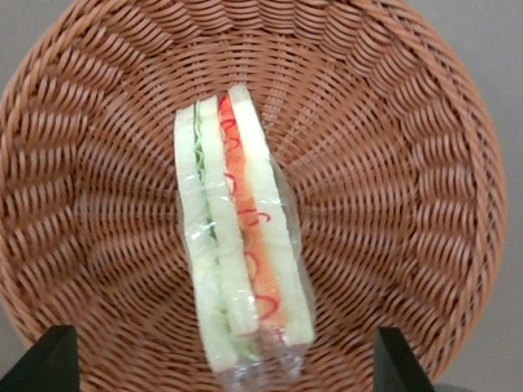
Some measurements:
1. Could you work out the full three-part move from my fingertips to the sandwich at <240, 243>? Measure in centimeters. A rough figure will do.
right 0cm / up 1cm / forward 7cm
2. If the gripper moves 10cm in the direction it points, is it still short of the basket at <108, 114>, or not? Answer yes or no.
yes
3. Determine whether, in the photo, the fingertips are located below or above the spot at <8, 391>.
above
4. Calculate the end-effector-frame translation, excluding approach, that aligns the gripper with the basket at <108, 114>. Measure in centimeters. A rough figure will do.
left 9cm / up 6cm
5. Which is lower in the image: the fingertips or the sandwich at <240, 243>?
the fingertips
